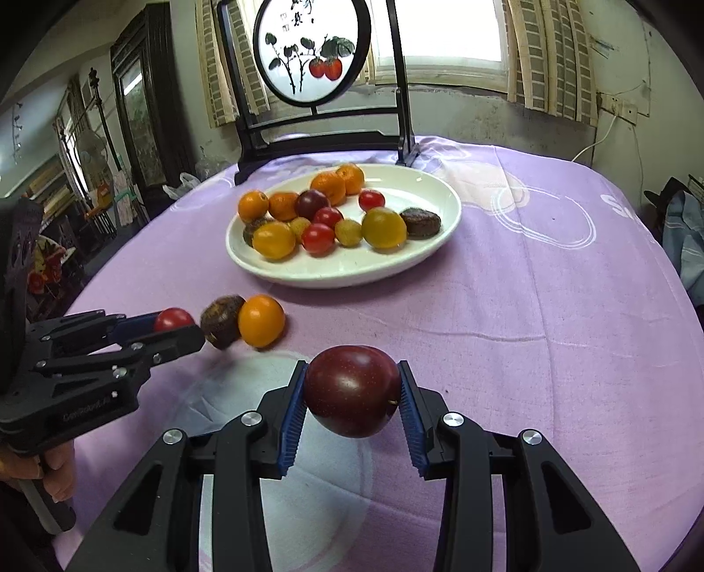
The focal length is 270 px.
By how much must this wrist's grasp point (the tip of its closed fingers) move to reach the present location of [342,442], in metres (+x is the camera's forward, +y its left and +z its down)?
(0.014, 0.007, 0.047)

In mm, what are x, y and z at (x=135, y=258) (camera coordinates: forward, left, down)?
(342, 364, -70)

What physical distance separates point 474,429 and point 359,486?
89 mm

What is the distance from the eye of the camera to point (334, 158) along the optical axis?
0.484 m

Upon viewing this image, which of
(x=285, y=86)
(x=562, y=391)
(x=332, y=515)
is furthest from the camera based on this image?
(x=285, y=86)

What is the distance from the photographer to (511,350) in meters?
0.166

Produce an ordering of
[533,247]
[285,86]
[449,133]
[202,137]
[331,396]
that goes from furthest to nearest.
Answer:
[202,137] → [449,133] → [285,86] → [533,247] → [331,396]

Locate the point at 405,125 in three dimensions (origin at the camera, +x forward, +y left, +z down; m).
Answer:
(0.376, -0.085, -0.289)

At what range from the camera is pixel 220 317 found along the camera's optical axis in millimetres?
197

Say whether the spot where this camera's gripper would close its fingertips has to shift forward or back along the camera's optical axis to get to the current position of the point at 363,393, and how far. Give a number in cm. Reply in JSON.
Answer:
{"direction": "back", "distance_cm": 4.1}

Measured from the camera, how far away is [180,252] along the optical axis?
32.5 cm

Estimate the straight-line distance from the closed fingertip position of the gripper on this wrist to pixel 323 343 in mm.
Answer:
70

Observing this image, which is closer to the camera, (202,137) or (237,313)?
(237,313)

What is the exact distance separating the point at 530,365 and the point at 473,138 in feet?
3.326

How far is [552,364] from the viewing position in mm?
150

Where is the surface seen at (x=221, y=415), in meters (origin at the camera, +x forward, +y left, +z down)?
(0.161, 0.092, 0.081)

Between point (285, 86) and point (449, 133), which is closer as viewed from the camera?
point (285, 86)

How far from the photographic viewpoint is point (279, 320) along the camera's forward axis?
0.192 metres

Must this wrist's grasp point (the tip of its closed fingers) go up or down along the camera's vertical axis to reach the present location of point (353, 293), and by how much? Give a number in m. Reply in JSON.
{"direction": "up", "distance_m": 0.042}

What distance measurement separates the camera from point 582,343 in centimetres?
15.2

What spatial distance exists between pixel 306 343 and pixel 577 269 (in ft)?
0.872

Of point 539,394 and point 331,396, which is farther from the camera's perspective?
point 539,394

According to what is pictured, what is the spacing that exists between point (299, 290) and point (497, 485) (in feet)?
0.695

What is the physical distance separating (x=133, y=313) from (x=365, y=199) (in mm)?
314

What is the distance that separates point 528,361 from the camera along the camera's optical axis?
0.516 ft

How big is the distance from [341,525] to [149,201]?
205.8 centimetres

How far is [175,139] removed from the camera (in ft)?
3.611
